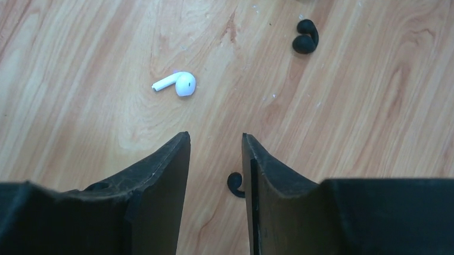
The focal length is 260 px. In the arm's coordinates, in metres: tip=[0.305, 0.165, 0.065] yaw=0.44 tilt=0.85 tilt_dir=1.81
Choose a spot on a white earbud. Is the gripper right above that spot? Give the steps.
White earbud: at (182, 78)
Spot straight below the gripper: (203, 130)
Offset right in the picture: about -0.016 m
Offset up in the picture: about 0.039 m
Picture right, in the arm's axes = (cos(yaw), sin(yaw)) = (cos(0.44), sin(0.44)) = (0.905, 0.426)
Picture up, in the arm's axes = (-sin(yaw), cos(yaw)) = (-0.426, 0.905)
Move = offset right * picture right + offset up * picture up = -0.016 * (0.905, 0.426) + 0.039 * (-0.426, 0.905) = (-0.031, 0.028) m
New position = tip + move = (0.305, 0.165) + (-0.031, 0.028) = (0.274, 0.193) m
Distance to move = sqrt((-0.031)^2 + 0.028^2) = 0.042 m
Lined up (within 0.02 m)? 0.042 >= 0.02, so no
